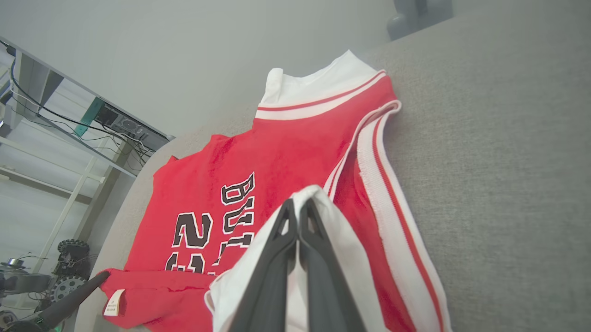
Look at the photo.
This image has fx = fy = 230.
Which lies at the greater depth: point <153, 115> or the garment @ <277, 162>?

point <153, 115>

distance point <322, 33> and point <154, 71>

~534 millimetres

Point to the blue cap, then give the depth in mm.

This image doesn't seem to have a blue cap in it.

